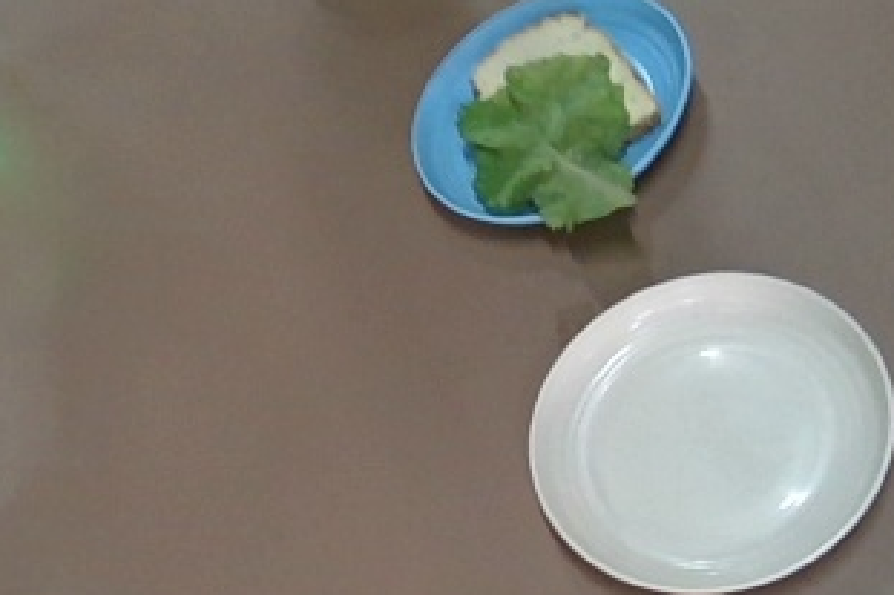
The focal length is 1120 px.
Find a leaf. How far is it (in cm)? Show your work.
Pixel: (544, 139)
Edge pixels: (477, 163), (628, 126)
Span in the image = √((628 - 477)² + (163 - 126)²) = 155 px
Actual span ≈ 10.3 cm
Distance = focal length × actual span / span in the image = 1120 × 10.3 / 155 = 74.4 cm
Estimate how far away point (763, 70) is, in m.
0.728
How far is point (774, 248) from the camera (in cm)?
67.3
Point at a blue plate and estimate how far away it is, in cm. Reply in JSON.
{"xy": [633, 18], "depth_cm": 77.5}
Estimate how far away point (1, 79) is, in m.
1.169
